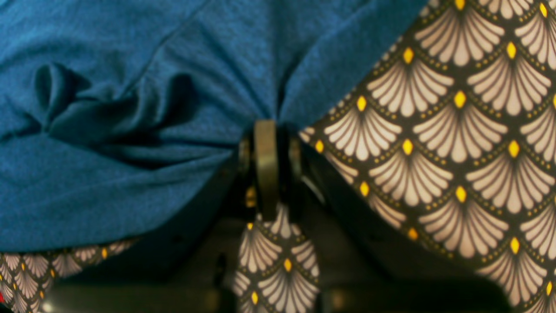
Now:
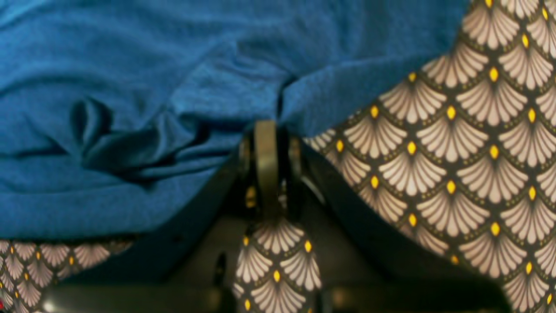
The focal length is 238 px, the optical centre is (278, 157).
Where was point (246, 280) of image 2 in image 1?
[252, 269]
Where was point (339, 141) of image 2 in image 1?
[359, 99]
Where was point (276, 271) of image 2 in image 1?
[287, 259]
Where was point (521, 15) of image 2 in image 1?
out of view
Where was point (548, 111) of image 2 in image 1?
out of view
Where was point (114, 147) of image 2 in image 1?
[91, 119]
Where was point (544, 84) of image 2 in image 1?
out of view
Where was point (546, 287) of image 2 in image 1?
out of view
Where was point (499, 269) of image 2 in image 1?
out of view
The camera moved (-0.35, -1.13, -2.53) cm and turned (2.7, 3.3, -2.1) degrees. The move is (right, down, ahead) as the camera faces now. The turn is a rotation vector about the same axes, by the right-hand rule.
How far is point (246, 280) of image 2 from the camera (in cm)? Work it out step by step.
Match in image 1: (252, 269)
Lens distortion: small
With the camera's turn undone = (252, 269) rotated by (-2.7, -3.3, 2.1) degrees = (233, 283)
Parallax in x = 233 - 246 = -13 px
Pixels from centre = 233 - 278 = -45 px
Depth = (focal length * move right - pixels from centre * move ahead) / parallax = (238 * (-0.35) - (-45) * (-2.53)) / (-13) = (-83.3 - 113.85) / (-13) = -197.15 / (-13) = 15.2 cm
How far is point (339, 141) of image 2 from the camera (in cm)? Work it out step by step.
Match in image 1: (359, 99)
Lens distortion: small
With the camera's turn undone = (359, 99) rotated by (-2.7, -3.3, 2.1) degrees = (345, 114)
Parallax in y = 114 - 141 = -27 px
Pixels from centre = 114 - 157 = -43 px
Depth = (focal length * move down - pixels from centre * move ahead) / parallax = (238 * (-1.13) - (-43) * (-2.53)) / (-27) = (-268.94 - 108.79) / (-27) = -377.73 / (-27) = 14.0 cm
